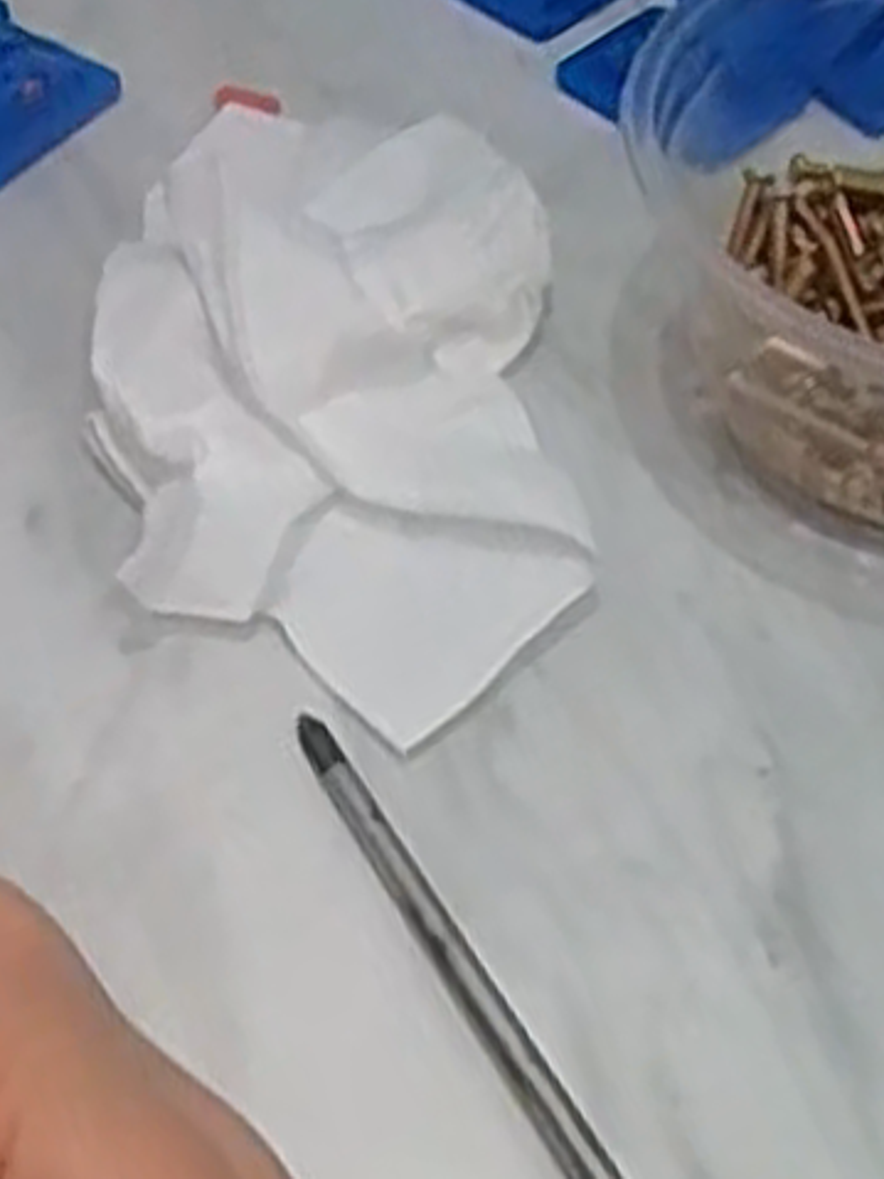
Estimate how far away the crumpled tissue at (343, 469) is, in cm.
31.3
